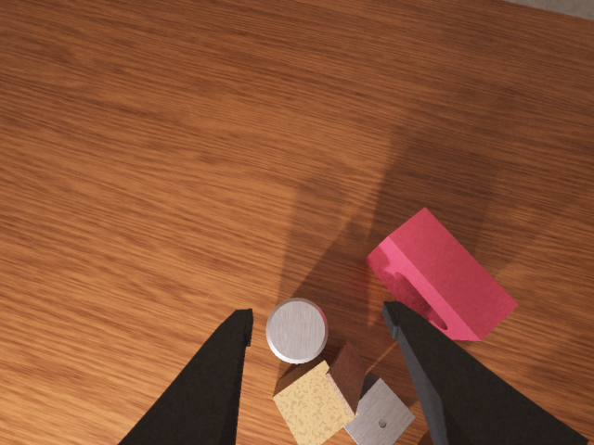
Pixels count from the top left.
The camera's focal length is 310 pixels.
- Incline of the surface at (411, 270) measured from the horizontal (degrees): 89 deg
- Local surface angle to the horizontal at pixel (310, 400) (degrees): 0 deg
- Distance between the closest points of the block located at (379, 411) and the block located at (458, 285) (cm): 9.4 cm
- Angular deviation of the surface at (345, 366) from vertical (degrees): 22 deg
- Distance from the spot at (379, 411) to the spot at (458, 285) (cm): 17.2 cm
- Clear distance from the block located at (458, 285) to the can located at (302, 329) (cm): 11.0 cm
